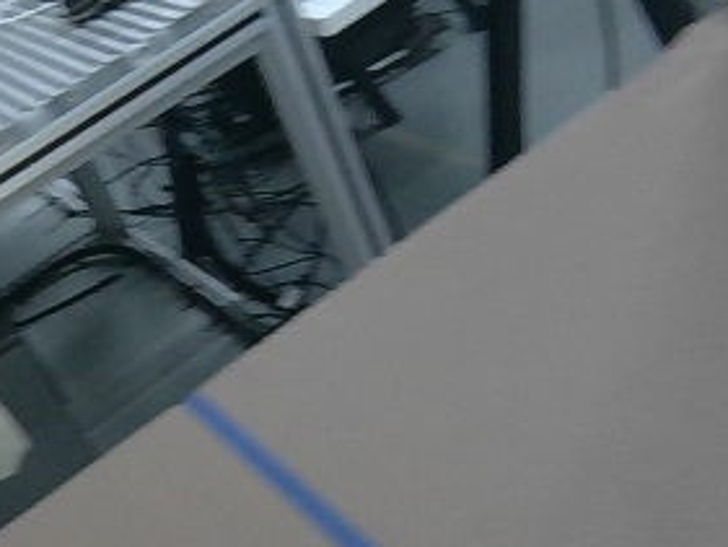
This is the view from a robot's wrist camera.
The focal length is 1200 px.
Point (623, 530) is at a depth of 42.8 cm.
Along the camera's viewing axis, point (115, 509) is 53.5 cm out.
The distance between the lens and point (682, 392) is 47.1 cm.
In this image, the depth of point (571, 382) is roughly 49.8 cm.
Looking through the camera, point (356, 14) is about 110.6 cm away.
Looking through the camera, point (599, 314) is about 52.4 cm away.
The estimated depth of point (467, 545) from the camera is 44.7 cm.
